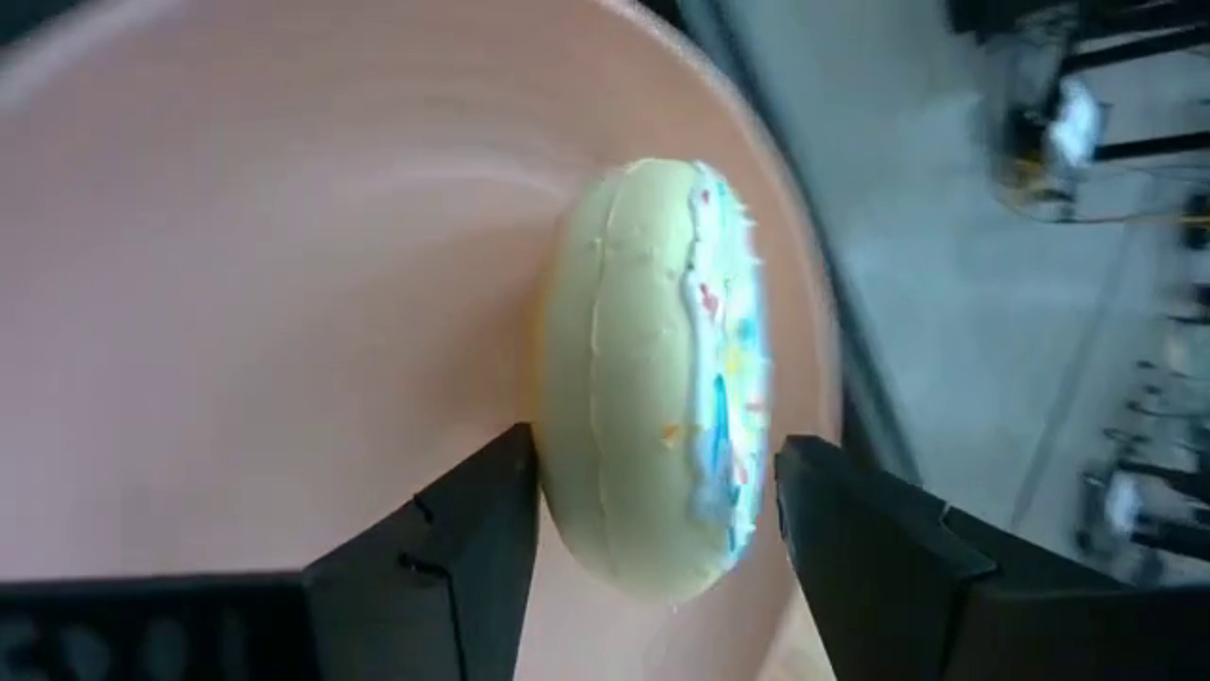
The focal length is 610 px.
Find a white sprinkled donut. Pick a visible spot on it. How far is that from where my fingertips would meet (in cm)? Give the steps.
Where the fingertips would meet: pixel (666, 454), depth ≈ 11.0 cm
White sprinkled donut: pixel (651, 396), depth ≈ 9.0 cm
Forward = object depth - fingertip depth = 9.0 - 11.0 = -2.0 cm
Right of the fingertips ≈ -0.4 cm
Down from the fingertips ≈ -1.2 cm
Straight-line distance = sqrt(forward^2 + right^2 + down^2) = sqrt((-2.0)^2 + (-0.4)^2 + (-1.2)^2) = 2.4 cm
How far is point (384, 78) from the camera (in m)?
0.109
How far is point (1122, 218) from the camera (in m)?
3.165
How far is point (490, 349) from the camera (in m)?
0.139
